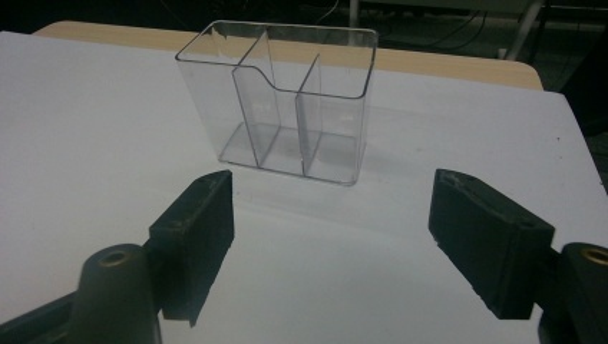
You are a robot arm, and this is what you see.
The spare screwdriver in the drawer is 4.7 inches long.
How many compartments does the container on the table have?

Three compartments.

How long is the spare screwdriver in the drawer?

The spare screwdriver is 4.7 inches long.

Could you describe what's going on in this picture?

A clear plastic container with dividers stands empty on a white surface, with a light wooden edge showing behind it. Two dark gripper fingers reach in from the left and right in the foreground. The background beyond the table is dark, with some cables visible.

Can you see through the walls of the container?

Yes, its walls are transparent.

Can you tell how far the organizer at <287, 101> is from the camera?

It's roughly 0.205 meters from the lens.

